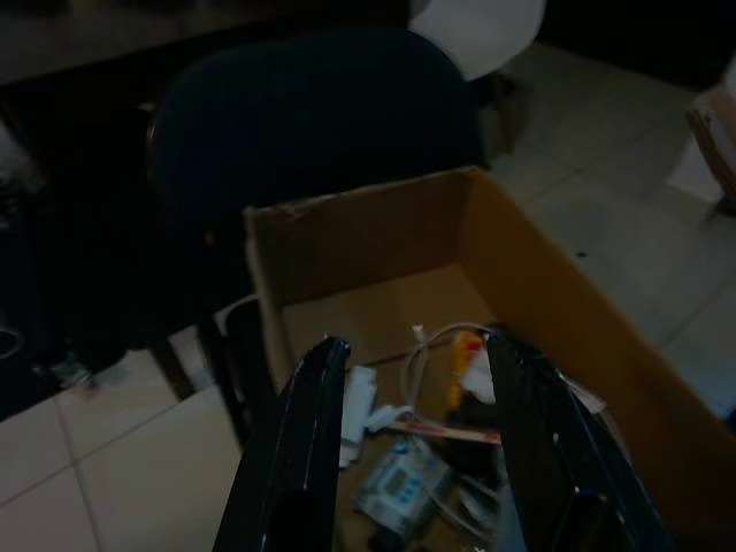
> Work out whether point (688,336) or point (631,369) is the more distant one. Reply in plain English.
Seen from the camera, of point (688,336) and point (631,369) the further one is point (688,336).
> How far back from the lens is point (98,365)? Round it. Reply in plain English.
The camera sees point (98,365) at a depth of 106 centimeters.
> What's the camera depth reading for point (461,261)? Round it. Reply in plain English.
The distance from the camera to point (461,261) is 69 centimeters.
> Find the depth of point (442,261). Round it. Reply in plain English.
The camera sees point (442,261) at a depth of 70 centimeters.
> Point (131,415) — depth? Round it. Reply in plain English.
By my estimate, point (131,415) is 98 centimeters from the camera.
> How far back from the lens is point (451,288)? Round it. Reply in plain English.
From the viewpoint of this photo, point (451,288) is 68 centimeters away.
